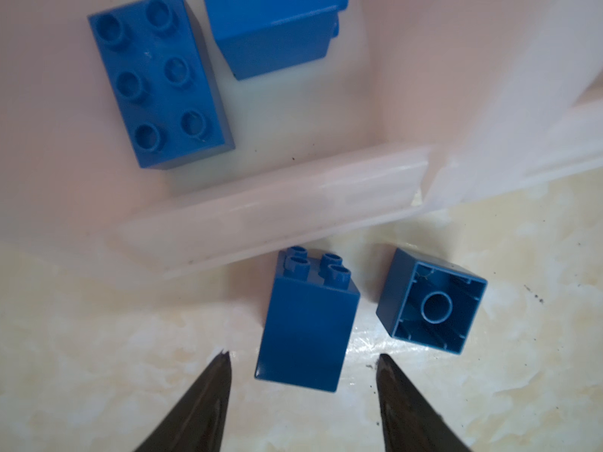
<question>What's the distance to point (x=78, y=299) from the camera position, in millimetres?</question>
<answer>Estimated at 118 millimetres.</answer>
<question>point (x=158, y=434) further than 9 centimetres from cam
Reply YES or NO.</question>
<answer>NO.</answer>
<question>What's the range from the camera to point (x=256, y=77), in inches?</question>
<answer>It's about 4.1 inches away.</answer>
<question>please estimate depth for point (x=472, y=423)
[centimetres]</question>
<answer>The depth is 13.6 centimetres.</answer>
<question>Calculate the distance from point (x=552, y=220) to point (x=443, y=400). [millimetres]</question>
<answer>They're about 100 millimetres apart.</answer>
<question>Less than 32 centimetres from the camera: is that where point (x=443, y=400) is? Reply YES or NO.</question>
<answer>YES.</answer>
